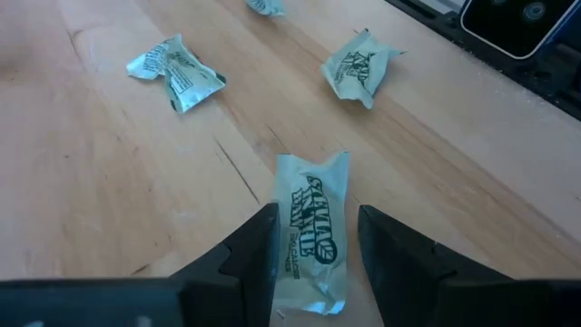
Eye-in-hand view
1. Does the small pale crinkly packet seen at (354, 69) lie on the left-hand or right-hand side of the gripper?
Right.
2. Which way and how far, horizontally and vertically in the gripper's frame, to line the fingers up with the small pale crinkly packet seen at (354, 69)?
Right 2.1 centimeters and up 5.1 centimeters.
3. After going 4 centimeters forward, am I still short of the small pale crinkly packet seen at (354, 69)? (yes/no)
Yes.
